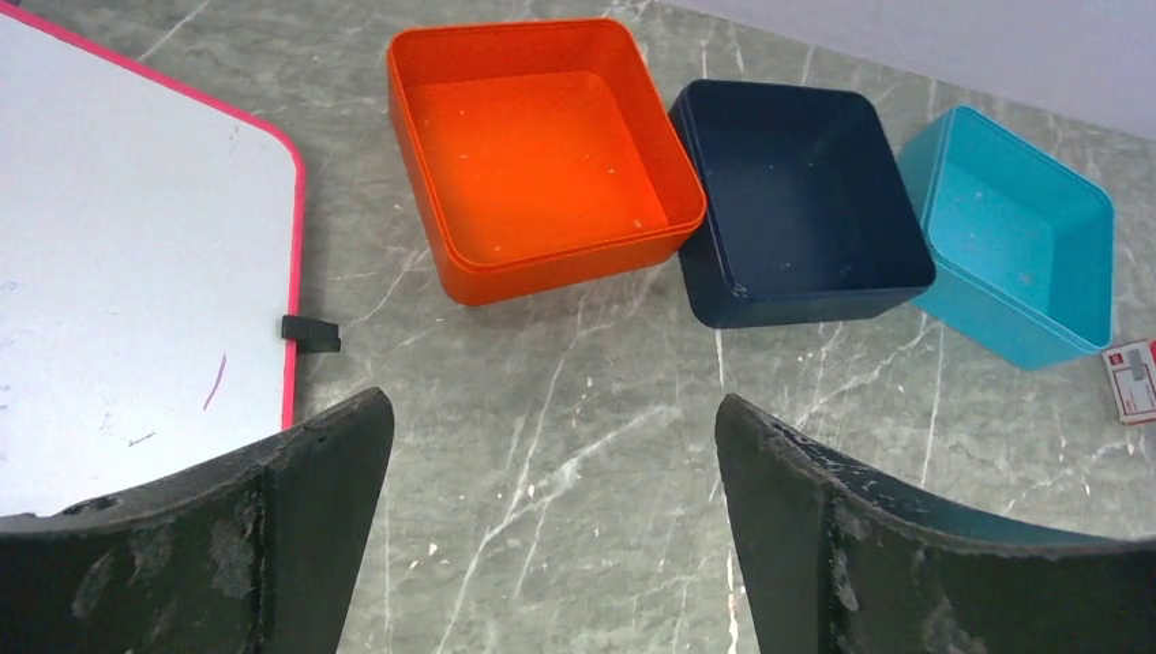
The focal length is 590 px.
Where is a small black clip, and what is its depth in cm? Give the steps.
Location: (307, 330)
Endpoints: (281, 334), (338, 334)
Size in pixels = 338 − 281 = 57 px
Real size ≈ 3.0 cm
Distance from the camera = focal length × real size / size in pixels = 590 × 3.0 / 57 = 31.1 cm
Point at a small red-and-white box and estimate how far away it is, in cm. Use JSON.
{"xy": [1129, 360], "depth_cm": 52.7}
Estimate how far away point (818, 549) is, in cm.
8.6
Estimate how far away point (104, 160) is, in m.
0.269
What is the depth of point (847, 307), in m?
0.440
